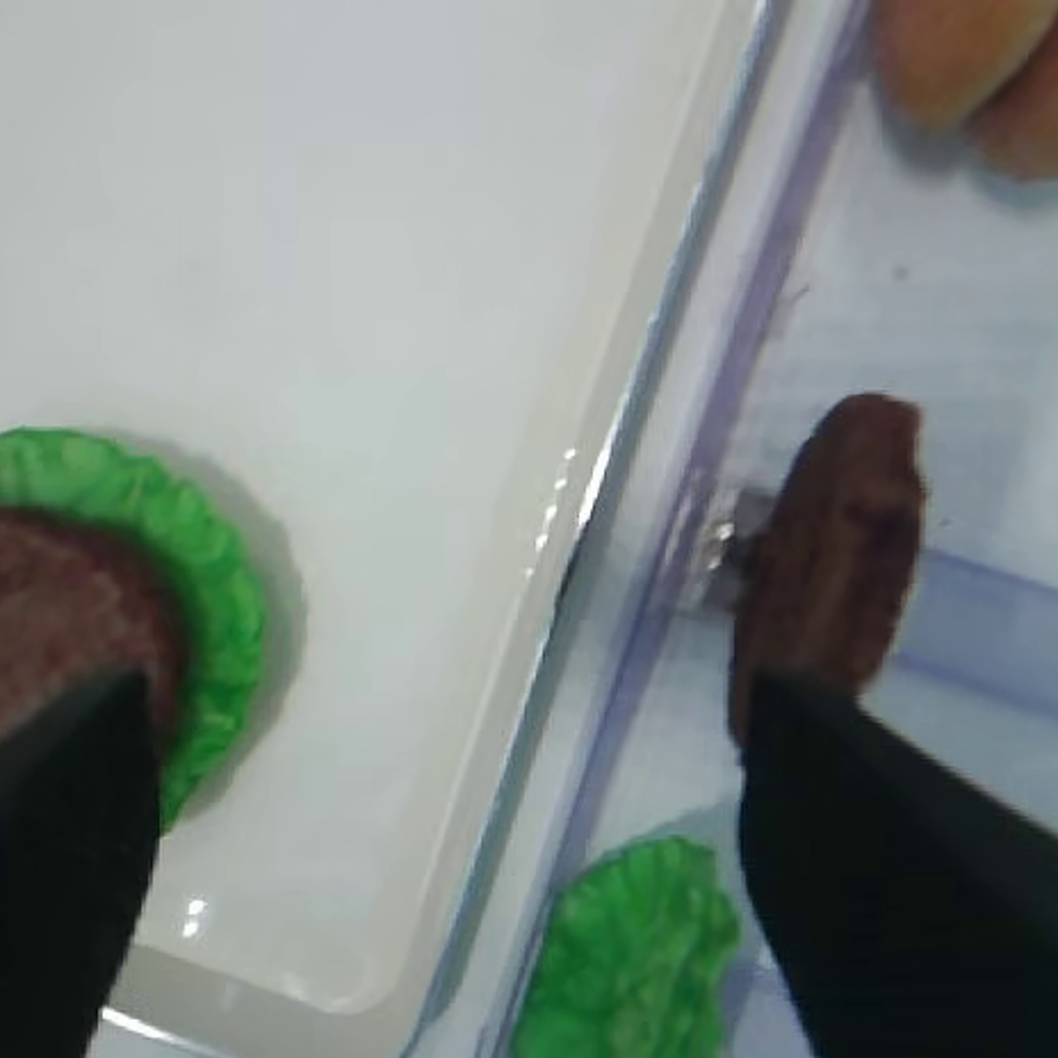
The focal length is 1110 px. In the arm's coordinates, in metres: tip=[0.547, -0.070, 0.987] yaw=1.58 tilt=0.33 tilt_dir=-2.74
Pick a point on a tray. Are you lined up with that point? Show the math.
Tray: pixel (340, 256)
Spot straight below the gripper: (533, 552)
Error right in the picture ≈ -0.056 m
Error up in the picture ≈ 0.084 m
Picture right, in the arm's axes = (cos(yaw), sin(yaw)) = (cos(1.58), sin(1.58)) = (-0.009, 1.000)
Picture up, in the arm's axes = (-sin(yaw), cos(yaw)) = (-1.000, -0.009)
Move = error right · picture right + error up · picture up = -0.056 · (-0.009, 1.000) + 0.084 · (-1.000, -0.009) = (-0.083, -0.057) m
Target = tip + move = (0.547, -0.070) + (-0.083, -0.057) = (0.464, -0.127) m
Distance to move = √((-0.083)² + (-0.057)²) = 0.101 m
Lined up (within 0.02 m)? 0.101 ≥ 0.02, so no
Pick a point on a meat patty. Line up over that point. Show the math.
Meat patty: pixel (1, 605)
Spot straight below the gripper: (533, 552)
Error right in the picture ≈ -0.136 m
Error up in the picture ≈ -0.013 m
Picture right, in the arm's axes = (cos(yaw), sin(yaw)) = (cos(1.58), sin(1.58)) = (-0.009, 1.000)
Picture up, in the arm's axes = (-sin(yaw), cos(yaw)) = (-1.000, -0.009)
Move = error right · picture right + error up · picture up = -0.136 · (-0.009, 1.000) + (-0.013) · (-1.000, -0.009) = (0.014, -0.136) m
Target = tip + move = (0.547, -0.070) + (0.014, -0.136) = (0.561, -0.206) m
Distance to move = √(0.014² + (-0.136)²) = 0.137 m
Lined up before the move (within 0.02 m)? 0.137 ≥ 0.02, so no
